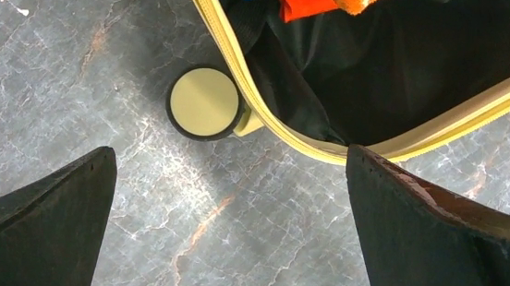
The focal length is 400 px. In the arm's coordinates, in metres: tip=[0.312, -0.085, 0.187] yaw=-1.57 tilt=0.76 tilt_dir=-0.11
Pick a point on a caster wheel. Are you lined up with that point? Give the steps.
Caster wheel: at (203, 102)
Going straight down, the gripper lands at: (212, 107)
Offset right in the picture ~ -0.006 m
Offset up in the picture ~ 0.004 m
Picture right, in the arm's axes = (cos(yaw), sin(yaw)) = (cos(-1.57), sin(-1.57)) = (0.001, -1.000)
Picture up, in the arm's axes = (-sin(yaw), cos(yaw)) = (1.000, 0.001)
Move = offset right * picture right + offset up * picture up = -0.006 * (0.001, -1.000) + 0.004 * (1.000, 0.001) = (0.004, 0.006) m
New position = tip + move = (0.312, -0.085) + (0.004, 0.006) = (0.316, -0.079) m
Length of the move = sqrt(0.004**2 + 0.006**2) = 0.007 m
Lined up (within 0.02 m)? 0.007 < 0.02, so yes
